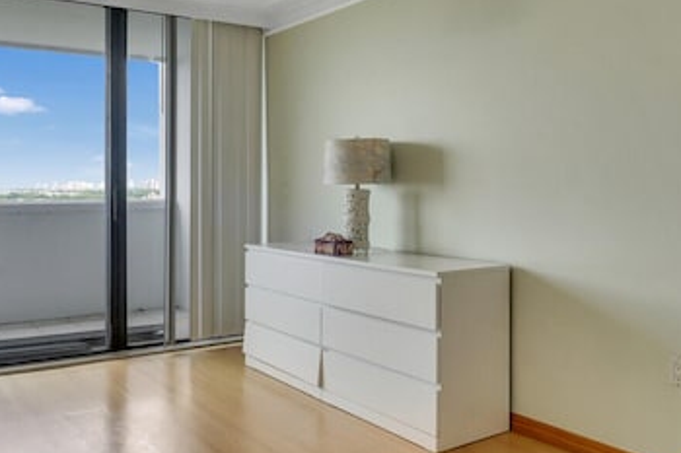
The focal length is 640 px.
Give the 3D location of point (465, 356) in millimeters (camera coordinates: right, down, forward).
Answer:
(540, 579, 3011)

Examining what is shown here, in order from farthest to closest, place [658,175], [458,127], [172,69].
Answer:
[172,69], [458,127], [658,175]

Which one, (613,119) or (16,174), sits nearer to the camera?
(613,119)

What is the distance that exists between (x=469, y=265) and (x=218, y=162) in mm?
2143

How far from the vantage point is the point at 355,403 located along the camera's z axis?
130 inches

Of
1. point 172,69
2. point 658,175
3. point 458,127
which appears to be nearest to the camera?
point 658,175

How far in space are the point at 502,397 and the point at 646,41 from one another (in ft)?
5.42

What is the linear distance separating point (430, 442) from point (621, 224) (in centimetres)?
120

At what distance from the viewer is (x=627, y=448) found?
2811 mm

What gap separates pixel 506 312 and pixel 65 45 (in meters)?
3.90

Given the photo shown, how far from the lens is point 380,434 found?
3.09 m

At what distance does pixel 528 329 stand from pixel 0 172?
394cm

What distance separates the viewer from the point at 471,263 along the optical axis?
3.22m

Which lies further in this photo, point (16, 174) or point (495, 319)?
point (16, 174)

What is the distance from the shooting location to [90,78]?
16.6 feet

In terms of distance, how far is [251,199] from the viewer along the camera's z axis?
4.75 meters

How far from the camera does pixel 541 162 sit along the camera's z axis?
3.06 m

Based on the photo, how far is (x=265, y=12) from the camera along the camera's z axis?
15.1 ft

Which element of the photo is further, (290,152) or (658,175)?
(290,152)

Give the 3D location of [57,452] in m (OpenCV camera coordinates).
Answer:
(-1.22, 0.97, 2.64)

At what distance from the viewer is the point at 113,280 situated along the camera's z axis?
4.15 m

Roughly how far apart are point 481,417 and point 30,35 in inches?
165

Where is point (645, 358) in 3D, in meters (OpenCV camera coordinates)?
(1.16, 0.51, 2.75)
